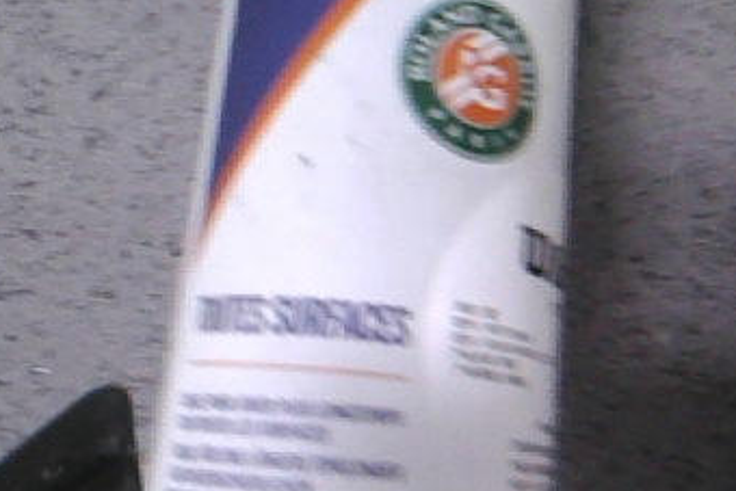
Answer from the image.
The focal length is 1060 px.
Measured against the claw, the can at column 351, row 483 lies left.
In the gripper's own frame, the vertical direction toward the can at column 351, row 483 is down.
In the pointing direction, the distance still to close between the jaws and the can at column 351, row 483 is 0.041 metres.
